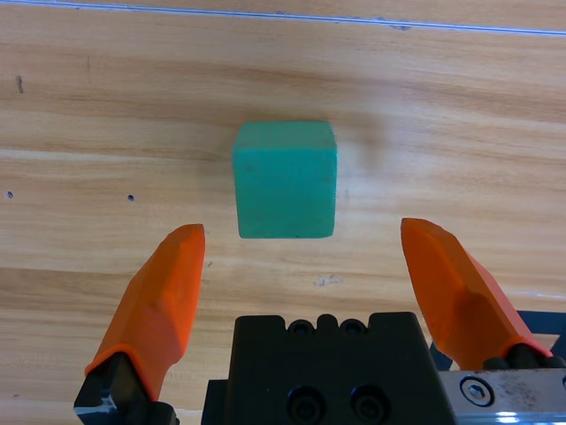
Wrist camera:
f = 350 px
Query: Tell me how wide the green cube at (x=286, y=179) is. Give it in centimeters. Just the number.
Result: 4.0
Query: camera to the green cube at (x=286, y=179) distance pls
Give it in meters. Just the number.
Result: 0.136
